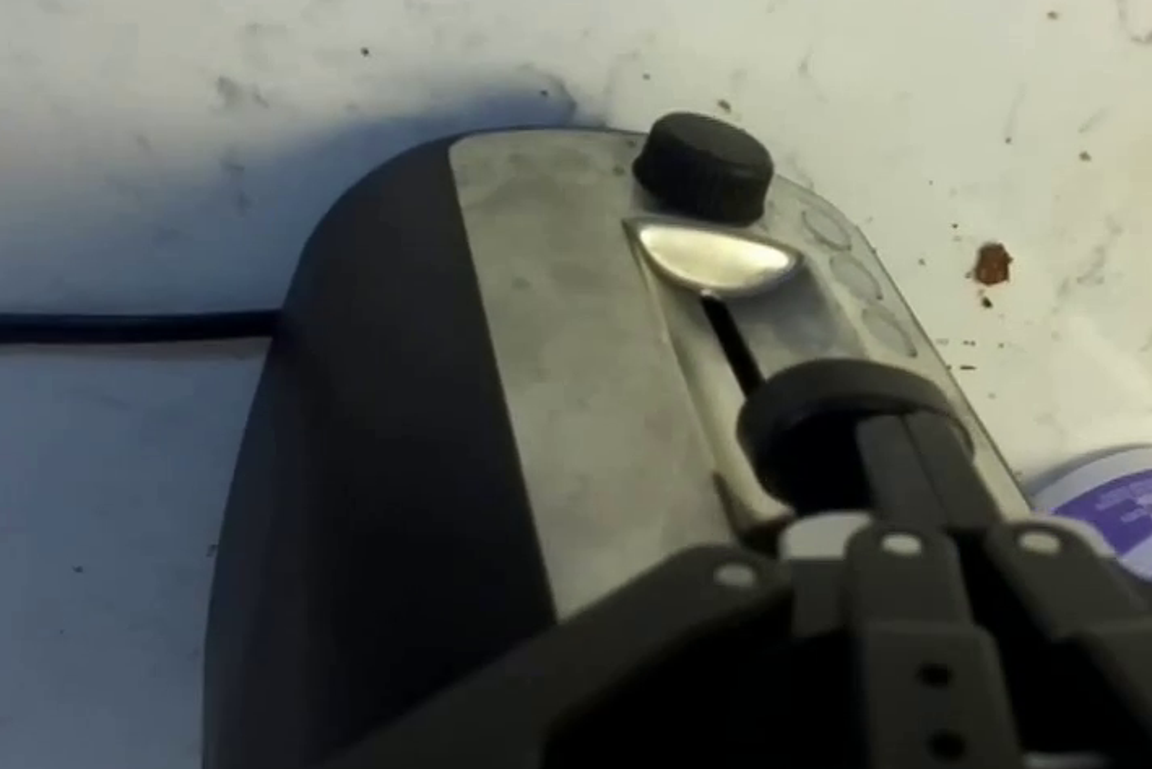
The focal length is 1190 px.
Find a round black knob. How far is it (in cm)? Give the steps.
Pixel: (702, 168)
Edge pixels: (640, 149), (770, 187)
Span in pixels = sqrt((770 - 640)**2 + (187 - 149)**2) = 135 px
Real span ~ 2.8 cm
Distance = focal length * real span / span in pixels = 1190 * 2.8 / 135 = 24.7 cm
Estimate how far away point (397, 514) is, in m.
0.182
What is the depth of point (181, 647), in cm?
34.4
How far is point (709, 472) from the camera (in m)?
0.183
